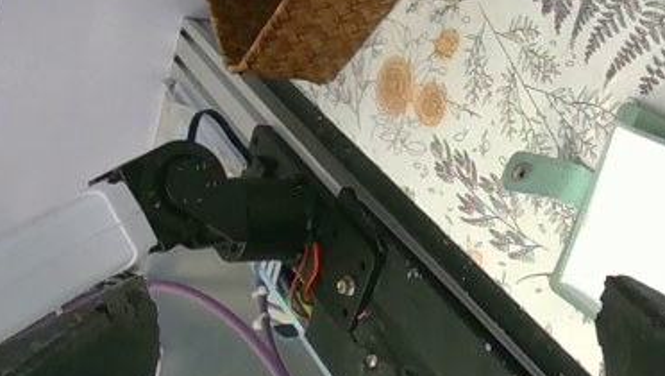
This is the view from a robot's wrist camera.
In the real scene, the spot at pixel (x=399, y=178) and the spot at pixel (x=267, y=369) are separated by 8.5 in, point to point.
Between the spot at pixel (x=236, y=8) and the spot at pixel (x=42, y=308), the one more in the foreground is the spot at pixel (x=42, y=308).
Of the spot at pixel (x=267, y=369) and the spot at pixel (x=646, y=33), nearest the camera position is the spot at pixel (x=646, y=33).
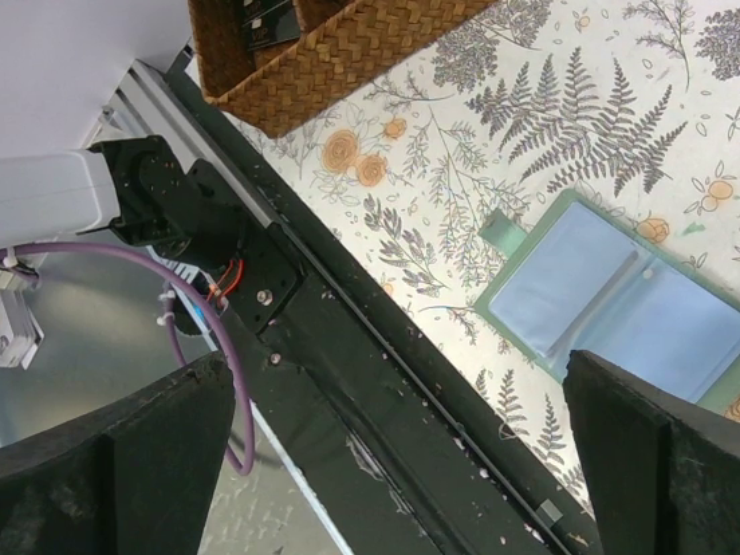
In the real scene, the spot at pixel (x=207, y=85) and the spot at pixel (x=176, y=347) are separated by 9.6 in, point to point.
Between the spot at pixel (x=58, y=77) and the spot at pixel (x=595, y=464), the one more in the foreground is the spot at pixel (x=595, y=464).
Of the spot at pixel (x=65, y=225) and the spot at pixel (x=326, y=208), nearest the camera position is the spot at pixel (x=65, y=225).
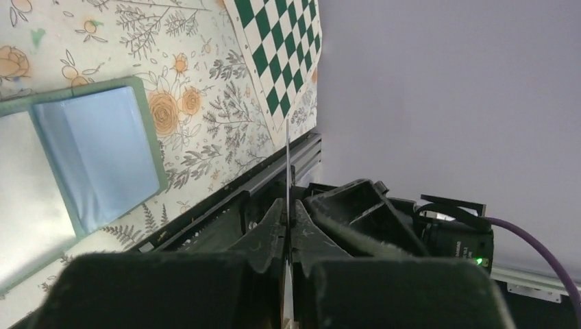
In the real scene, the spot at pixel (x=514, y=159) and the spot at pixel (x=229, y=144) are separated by 24.4 in, point to point.
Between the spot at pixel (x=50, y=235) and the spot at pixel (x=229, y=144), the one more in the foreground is the spot at pixel (x=50, y=235).
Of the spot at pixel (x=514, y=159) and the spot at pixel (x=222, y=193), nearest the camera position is the spot at pixel (x=222, y=193).
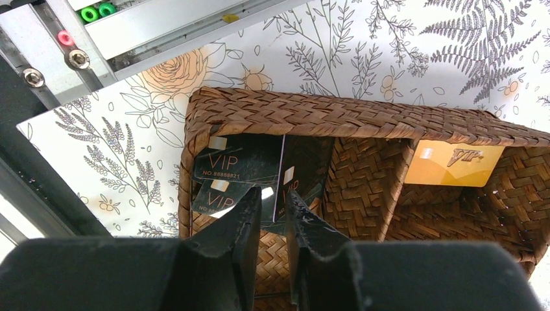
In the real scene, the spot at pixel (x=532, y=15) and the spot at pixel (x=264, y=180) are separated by 9.6 in, point to point.
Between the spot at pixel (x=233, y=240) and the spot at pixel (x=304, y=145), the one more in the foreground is the spot at pixel (x=233, y=240).
